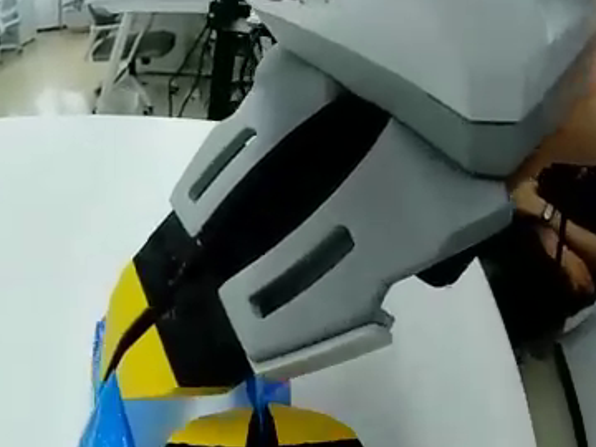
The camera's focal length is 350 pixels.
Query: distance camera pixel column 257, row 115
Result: About 0.094 metres.
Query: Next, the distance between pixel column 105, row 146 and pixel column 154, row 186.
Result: Looks like 0.101 metres.
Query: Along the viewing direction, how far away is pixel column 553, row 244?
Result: Close to 0.669 metres.
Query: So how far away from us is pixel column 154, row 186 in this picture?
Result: About 0.308 metres.
